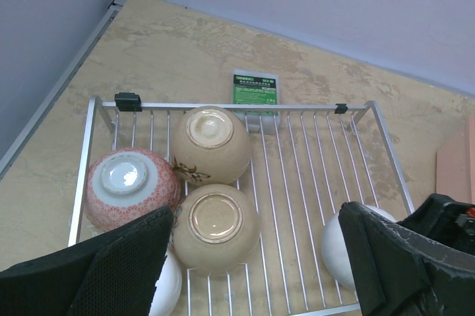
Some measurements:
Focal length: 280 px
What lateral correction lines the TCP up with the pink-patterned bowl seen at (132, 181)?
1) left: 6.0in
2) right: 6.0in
1
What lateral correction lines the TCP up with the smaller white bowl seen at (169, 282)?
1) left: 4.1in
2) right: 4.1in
1
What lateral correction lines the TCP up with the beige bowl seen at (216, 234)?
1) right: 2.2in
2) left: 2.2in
2
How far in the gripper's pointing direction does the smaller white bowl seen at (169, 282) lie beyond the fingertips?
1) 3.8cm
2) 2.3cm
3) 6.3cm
2
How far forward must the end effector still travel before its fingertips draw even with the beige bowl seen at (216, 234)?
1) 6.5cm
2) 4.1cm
1
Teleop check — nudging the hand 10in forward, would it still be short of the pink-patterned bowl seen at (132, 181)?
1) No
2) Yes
1
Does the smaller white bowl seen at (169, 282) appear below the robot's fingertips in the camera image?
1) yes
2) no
1
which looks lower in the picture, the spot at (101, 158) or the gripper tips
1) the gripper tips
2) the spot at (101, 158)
1
